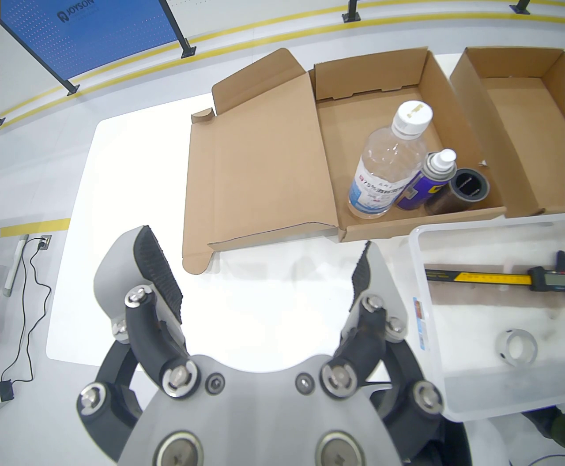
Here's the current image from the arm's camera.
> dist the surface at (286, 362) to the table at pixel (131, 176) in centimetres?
Best guess: 49.3 cm.
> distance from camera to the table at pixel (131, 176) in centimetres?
It's roughly 47.0 cm from the lens.
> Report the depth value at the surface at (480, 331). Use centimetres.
27.1 cm, roughly.
